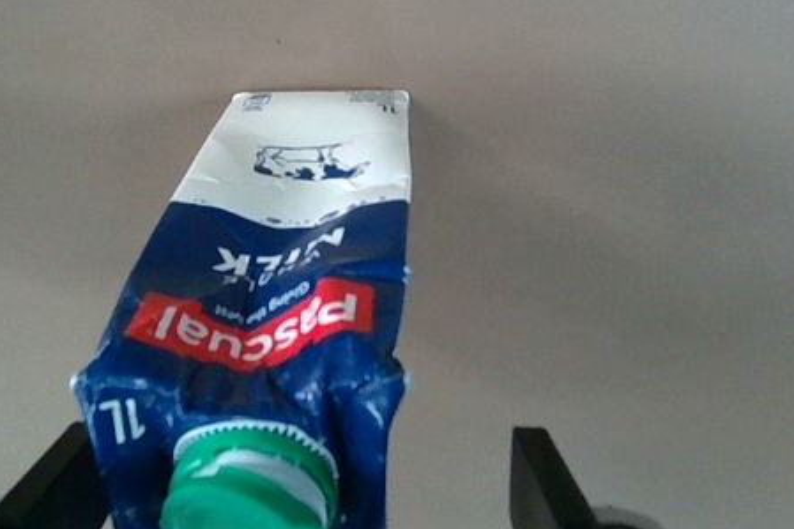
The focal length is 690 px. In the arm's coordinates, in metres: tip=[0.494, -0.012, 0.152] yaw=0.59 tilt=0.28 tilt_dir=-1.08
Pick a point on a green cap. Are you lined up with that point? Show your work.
Green cap: at (253, 490)
Where the gripper would land: (343, 193)
Gap right in the picture ≈ -0.006 m
Gap up in the picture ≈ 0.031 m (measured parallel to the ground, though from here the point appears below the landing spot)
Picture right, in the arm's axes = (cos(yaw), sin(yaw)) = (cos(0.59), sin(0.59)) = (0.831, 0.556)
Picture up, in the arm's axes = (-sin(yaw), cos(yaw)) = (-0.556, 0.831)
Move = gap right × picture right + gap up × picture up = -0.006 × (0.831, 0.556) + 0.031 × (-0.556, 0.831) = (-0.022, 0.022) m
Goal = tip + move = (0.494, -0.012) + (-0.022, 0.022) = (0.472, 0.010) m
Distance to move = √((-0.022)² + 0.022²) = 0.031 m
Lined up (within 0.02 m)? 0.031 ≥ 0.02, so no
